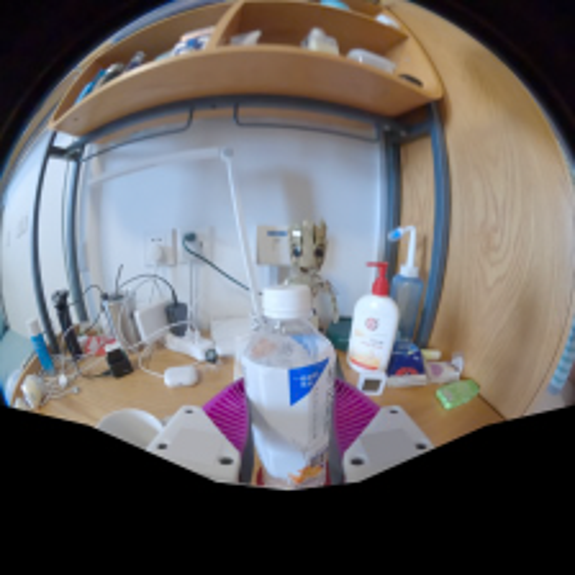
The nearer to the camera, of the surface at (127, 250) and the surface at (273, 432), is the surface at (273, 432).
In terms of distance to the camera, between the surface at (453, 180) and the surface at (404, 204) the larger belongs to the surface at (404, 204).
The distance from the camera to the surface at (360, 314) is 34.2 centimetres.
